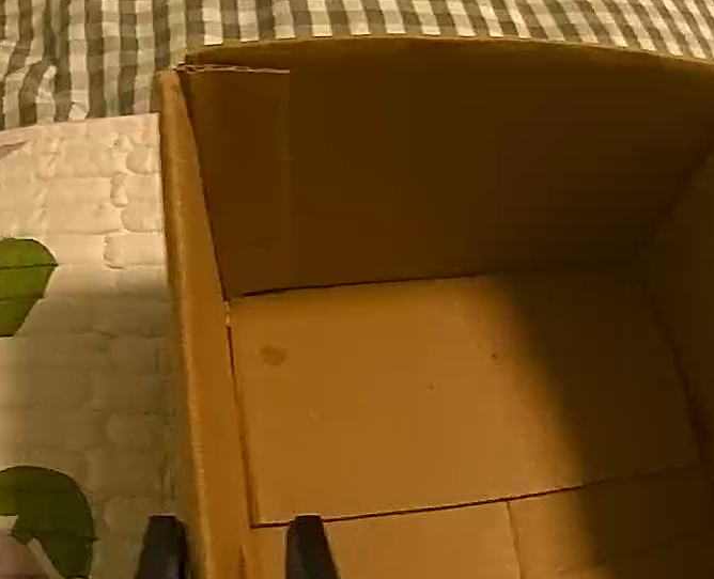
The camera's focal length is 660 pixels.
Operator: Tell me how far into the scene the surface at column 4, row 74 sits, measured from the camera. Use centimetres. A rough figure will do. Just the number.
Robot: 32
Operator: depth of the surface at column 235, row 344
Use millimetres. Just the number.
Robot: 220
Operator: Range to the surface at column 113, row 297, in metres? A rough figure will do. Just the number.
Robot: 0.22
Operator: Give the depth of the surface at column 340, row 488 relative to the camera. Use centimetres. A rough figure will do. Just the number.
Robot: 20
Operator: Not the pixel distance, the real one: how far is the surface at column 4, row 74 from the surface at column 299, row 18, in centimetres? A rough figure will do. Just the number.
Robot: 17
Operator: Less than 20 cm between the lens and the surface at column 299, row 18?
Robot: no
